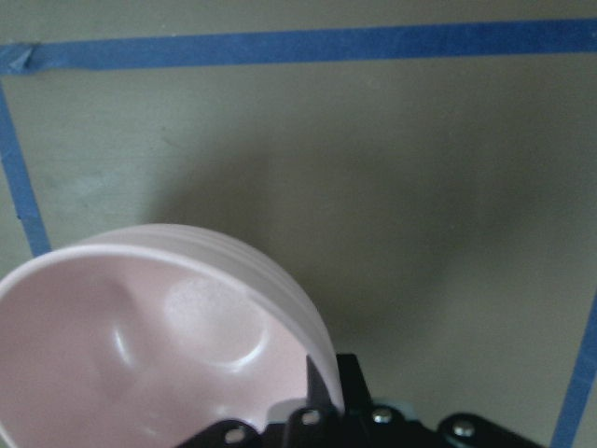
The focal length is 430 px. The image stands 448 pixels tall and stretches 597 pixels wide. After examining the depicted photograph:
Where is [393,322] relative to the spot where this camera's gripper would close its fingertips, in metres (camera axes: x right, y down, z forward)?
(0.028, -0.016, 0.025)

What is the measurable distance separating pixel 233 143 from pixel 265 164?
0.046 feet

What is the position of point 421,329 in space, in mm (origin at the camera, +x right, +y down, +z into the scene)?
(52, 45, 186)

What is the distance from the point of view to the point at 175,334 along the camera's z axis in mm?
185

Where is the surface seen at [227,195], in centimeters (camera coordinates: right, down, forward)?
(-2.8, -1.2, 16.9)

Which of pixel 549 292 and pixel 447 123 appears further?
pixel 549 292

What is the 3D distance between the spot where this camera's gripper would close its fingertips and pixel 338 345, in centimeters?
3.4

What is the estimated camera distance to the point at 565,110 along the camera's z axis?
143 mm

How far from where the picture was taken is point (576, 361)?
18.4cm

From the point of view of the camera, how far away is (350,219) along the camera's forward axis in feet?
0.549

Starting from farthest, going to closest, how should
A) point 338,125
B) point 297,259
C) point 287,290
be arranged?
point 297,259, point 338,125, point 287,290

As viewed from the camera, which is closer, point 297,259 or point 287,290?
point 287,290

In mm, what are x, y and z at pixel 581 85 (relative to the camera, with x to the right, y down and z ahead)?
(91, -45, 139)

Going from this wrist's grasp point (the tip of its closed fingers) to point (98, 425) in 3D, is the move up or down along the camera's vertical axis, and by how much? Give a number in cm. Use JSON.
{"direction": "down", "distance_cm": 1.9}

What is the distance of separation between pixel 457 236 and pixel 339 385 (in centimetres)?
7.6

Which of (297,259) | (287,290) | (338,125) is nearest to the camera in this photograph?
(287,290)

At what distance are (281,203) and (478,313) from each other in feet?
0.307

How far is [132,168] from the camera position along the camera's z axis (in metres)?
0.169

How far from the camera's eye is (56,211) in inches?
7.11

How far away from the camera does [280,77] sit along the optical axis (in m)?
0.148

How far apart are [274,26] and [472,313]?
0.442 ft

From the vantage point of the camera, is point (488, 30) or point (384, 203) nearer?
point (488, 30)

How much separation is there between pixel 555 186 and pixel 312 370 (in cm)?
10.7

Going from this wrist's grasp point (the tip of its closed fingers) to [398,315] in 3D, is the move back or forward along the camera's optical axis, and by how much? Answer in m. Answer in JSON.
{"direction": "forward", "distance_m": 0.023}

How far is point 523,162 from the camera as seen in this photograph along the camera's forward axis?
152mm

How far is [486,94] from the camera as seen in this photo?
0.472 ft

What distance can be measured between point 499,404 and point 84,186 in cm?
20.6
